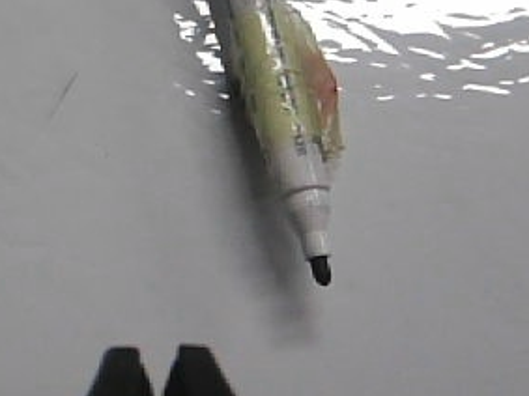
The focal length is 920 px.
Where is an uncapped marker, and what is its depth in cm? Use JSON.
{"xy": [270, 79], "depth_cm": 25.8}
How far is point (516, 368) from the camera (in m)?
0.252
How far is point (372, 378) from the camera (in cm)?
25.3
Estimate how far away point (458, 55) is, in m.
0.287
